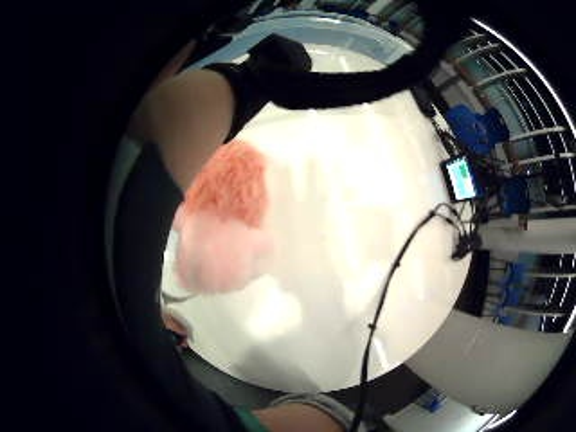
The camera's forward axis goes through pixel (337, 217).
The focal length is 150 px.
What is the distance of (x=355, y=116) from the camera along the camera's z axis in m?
0.263

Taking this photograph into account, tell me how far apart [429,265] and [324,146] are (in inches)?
12.73

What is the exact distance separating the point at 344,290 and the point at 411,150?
0.325m

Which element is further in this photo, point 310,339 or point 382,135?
point 382,135

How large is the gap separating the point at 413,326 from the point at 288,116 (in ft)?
1.691

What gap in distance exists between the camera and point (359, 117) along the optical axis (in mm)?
265

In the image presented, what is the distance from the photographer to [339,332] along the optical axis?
199 millimetres

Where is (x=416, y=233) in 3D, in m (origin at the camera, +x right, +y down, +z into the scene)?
(0.154, 0.030, 0.261)

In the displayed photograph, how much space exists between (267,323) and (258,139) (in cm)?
29.7

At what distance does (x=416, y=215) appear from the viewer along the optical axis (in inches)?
10.63

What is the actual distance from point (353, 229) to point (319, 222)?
54 millimetres

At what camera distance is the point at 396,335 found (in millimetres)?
236

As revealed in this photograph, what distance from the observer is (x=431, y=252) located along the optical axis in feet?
0.923

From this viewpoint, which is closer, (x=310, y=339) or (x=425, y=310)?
(x=310, y=339)

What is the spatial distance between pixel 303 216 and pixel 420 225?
0.222 meters

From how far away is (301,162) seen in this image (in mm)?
219

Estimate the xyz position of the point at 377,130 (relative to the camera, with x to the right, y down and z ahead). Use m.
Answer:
(0.084, -0.186, 0.272)

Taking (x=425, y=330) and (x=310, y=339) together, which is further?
(x=425, y=330)

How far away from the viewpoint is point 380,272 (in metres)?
0.232

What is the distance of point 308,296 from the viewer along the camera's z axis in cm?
19.5

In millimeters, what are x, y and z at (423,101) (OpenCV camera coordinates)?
(276, -372, 318)
